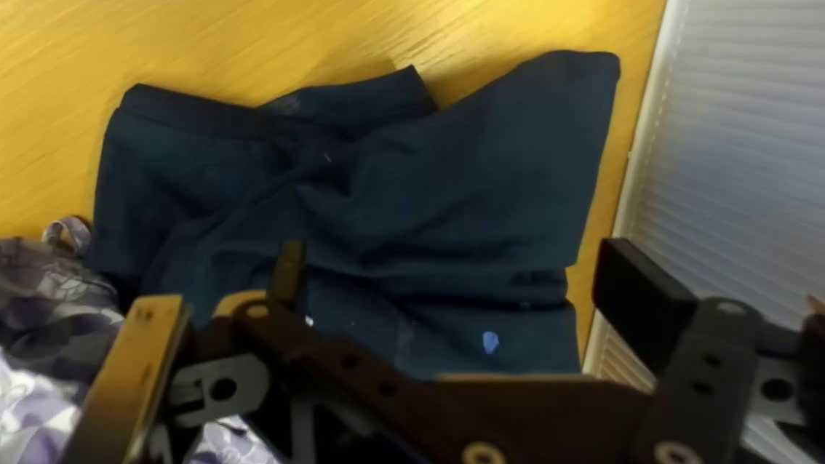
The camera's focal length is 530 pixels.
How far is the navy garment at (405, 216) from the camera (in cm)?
22.2
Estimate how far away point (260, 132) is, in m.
0.23
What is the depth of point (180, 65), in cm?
22.1
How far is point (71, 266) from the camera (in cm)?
22.7
